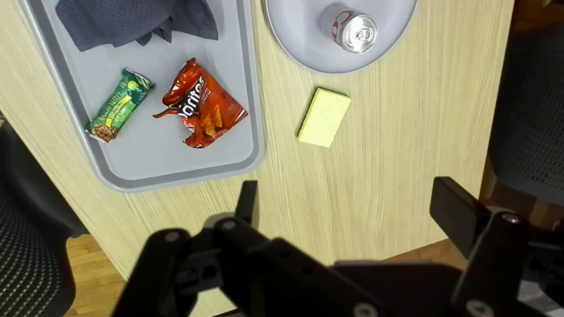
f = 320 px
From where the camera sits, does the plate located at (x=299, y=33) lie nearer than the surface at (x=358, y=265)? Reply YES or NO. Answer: NO
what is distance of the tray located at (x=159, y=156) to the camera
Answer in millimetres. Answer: Depth: 596 millimetres.
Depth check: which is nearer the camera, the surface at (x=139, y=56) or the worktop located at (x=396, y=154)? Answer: Should be the surface at (x=139, y=56).
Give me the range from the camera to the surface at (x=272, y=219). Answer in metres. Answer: Roughly 0.743 metres.
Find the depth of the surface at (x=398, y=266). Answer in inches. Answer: 3.6 inches, roughly.
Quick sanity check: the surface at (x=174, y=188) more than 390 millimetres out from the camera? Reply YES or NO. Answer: YES
